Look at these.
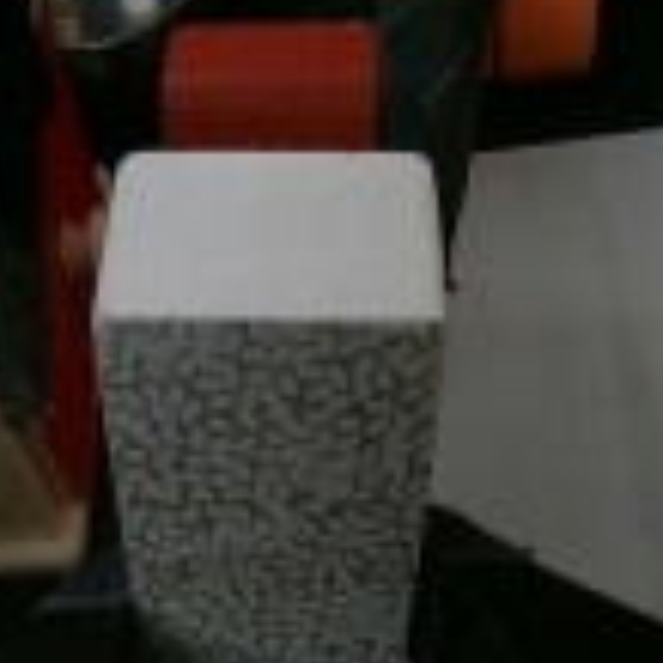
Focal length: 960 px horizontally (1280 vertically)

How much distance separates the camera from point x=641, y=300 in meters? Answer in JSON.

{"estimate_m": 0.394}

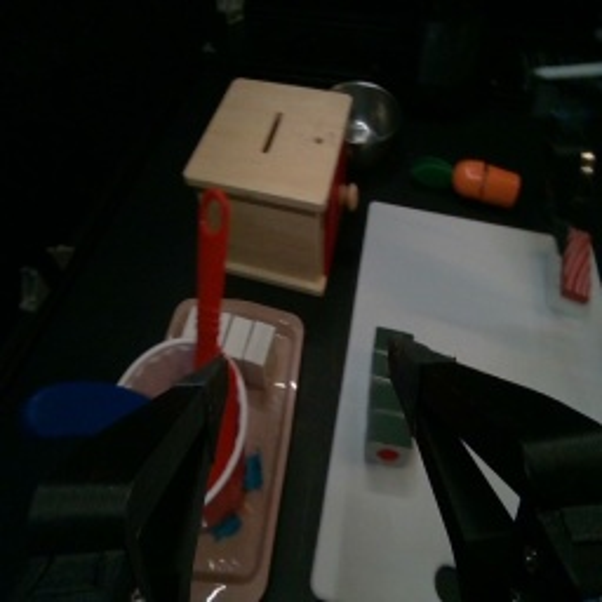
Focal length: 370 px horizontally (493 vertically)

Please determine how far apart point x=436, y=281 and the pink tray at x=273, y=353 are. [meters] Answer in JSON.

{"estimate_m": 0.205}

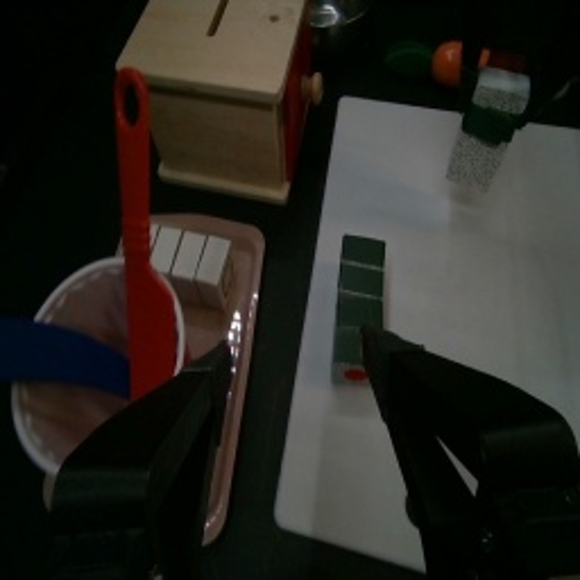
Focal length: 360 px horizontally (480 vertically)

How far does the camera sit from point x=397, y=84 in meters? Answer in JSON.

{"estimate_m": 0.438}

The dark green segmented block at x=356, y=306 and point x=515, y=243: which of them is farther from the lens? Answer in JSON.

{"estimate": "point x=515, y=243"}

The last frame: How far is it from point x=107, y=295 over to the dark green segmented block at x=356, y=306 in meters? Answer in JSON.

{"estimate_m": 0.182}

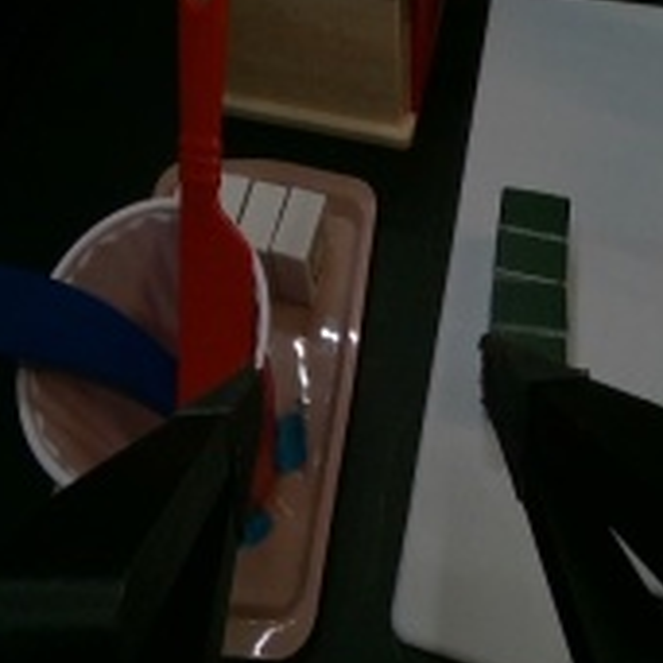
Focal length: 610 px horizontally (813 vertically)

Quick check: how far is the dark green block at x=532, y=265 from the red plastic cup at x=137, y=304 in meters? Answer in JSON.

{"estimate_m": 0.196}

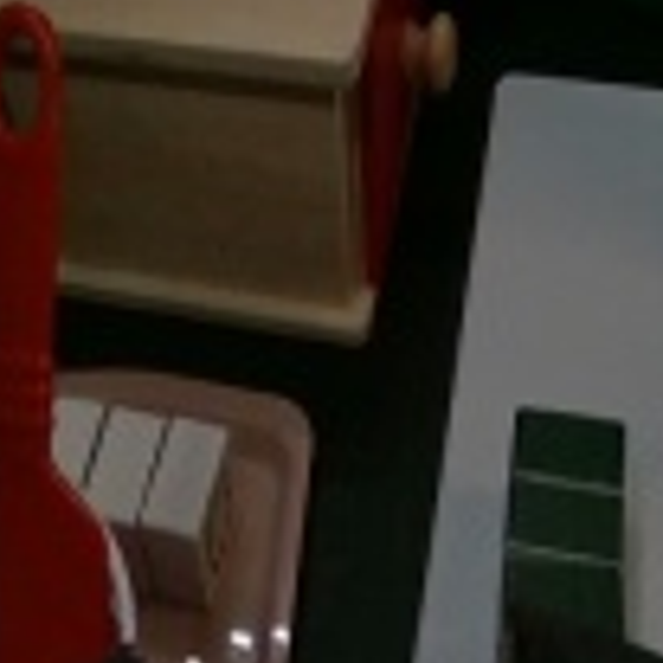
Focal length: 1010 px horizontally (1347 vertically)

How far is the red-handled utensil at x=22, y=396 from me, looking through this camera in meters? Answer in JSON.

{"estimate_m": 0.250}

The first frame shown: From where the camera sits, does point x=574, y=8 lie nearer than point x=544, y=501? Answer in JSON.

{"estimate": false}

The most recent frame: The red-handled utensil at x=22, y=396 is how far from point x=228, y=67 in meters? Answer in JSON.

{"estimate_m": 0.137}

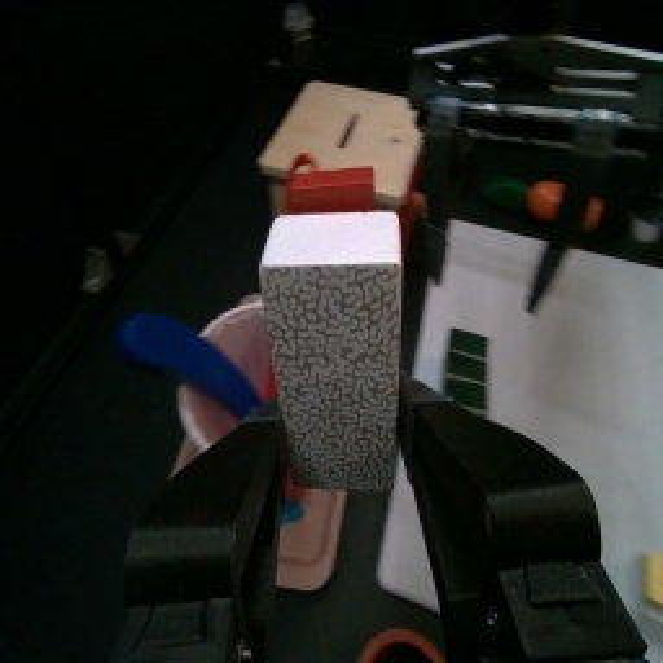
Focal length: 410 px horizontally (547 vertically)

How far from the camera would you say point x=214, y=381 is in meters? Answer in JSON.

{"estimate_m": 0.274}

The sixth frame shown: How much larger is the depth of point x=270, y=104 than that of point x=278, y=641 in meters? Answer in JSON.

{"estimate_m": 0.389}

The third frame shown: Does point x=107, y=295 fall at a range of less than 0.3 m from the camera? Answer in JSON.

{"estimate": true}

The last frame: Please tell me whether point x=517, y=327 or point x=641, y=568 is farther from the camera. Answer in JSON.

{"estimate": "point x=517, y=327"}

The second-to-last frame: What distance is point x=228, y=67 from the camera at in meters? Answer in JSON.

{"estimate_m": 0.354}

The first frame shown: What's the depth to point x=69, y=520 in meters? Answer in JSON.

{"estimate_m": 0.363}

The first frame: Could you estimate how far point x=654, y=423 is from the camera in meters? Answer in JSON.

{"estimate_m": 0.370}

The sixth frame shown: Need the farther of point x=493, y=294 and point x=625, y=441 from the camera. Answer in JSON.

{"estimate": "point x=493, y=294"}

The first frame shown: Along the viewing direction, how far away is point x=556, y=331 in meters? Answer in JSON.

{"estimate_m": 0.391}

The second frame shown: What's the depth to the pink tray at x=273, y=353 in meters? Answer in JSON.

{"estimate_m": 0.379}

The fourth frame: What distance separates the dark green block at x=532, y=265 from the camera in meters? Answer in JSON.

{"estimate_m": 0.309}

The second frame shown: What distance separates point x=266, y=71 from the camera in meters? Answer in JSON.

{"estimate_m": 0.672}

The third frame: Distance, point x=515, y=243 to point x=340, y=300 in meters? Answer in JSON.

{"estimate_m": 0.195}

